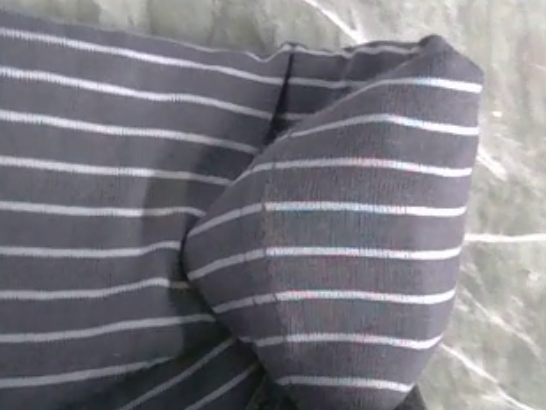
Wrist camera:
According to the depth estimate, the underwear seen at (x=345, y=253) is 4.5 in from the camera.
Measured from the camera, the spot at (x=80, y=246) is 5.0 in away.
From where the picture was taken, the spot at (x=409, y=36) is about 7.0 in away.
